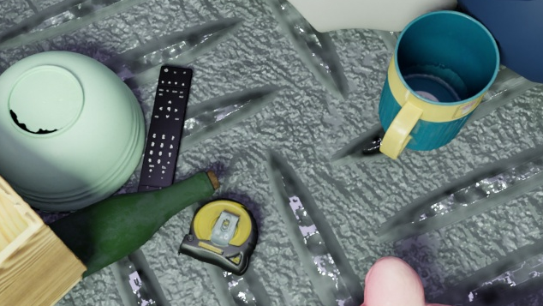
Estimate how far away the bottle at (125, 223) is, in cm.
67.5
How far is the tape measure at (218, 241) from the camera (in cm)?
68.0
